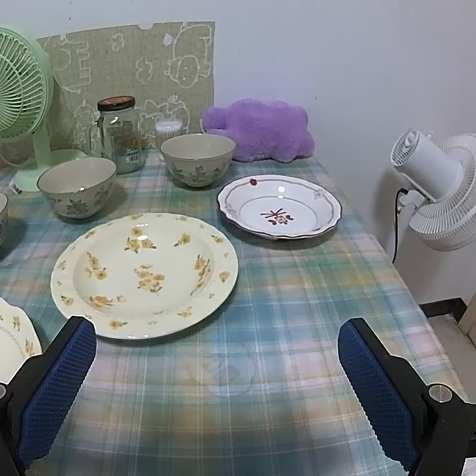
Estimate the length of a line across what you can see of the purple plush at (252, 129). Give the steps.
Actual size ≈ 21.1 cm
Opposite edges: (203, 129), (307, 131)
Size in pixels = √((307 - 203)² + (131 - 129)²) = 104 px
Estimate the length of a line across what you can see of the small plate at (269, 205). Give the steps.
Actual size ≈ 17.3 cm
Opposite edges: (219, 207), (340, 207)
Size in pixels = 340 - 219 = 121 px
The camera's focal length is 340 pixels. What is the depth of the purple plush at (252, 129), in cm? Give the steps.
Distance = focal length × actual size / size in pixels = 340 × 21.1 / 104 = 69.0 cm
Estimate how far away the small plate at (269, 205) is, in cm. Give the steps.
Distance = focal length × actual size / size in pixels = 340 × 17.3 / 121 = 48.6 cm
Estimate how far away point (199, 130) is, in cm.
73.1
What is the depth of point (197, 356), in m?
0.30
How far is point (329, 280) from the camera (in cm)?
38.4
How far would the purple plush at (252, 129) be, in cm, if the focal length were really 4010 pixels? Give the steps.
Distance = focal length × actual size / size in pixels = 4010 × 21.1 / 104 = 813.6 cm
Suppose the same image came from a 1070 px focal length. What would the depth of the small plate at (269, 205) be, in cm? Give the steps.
Distance = focal length × actual size / size in pixels = 1070 × 17.3 / 121 = 153.0 cm
